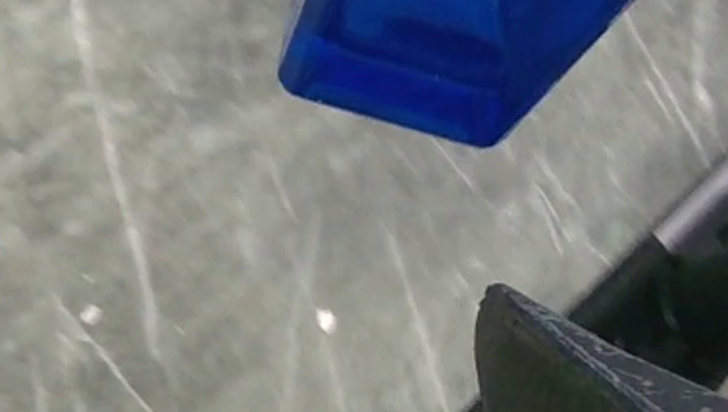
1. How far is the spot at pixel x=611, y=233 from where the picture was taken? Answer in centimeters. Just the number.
48.2
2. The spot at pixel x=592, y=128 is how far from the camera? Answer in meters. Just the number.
0.505
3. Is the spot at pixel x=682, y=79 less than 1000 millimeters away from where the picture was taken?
Yes.
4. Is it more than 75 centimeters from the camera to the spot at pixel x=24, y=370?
No.
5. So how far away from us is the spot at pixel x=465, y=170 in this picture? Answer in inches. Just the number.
17.8
